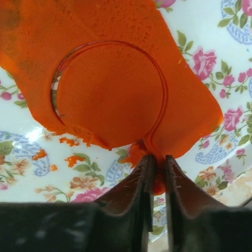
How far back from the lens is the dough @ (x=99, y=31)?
approximately 12 cm
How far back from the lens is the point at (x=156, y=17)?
approximately 13 cm
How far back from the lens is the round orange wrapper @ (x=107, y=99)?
approximately 14 cm
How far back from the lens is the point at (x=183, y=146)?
approximately 17 cm
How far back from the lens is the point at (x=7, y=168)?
approximately 15 cm
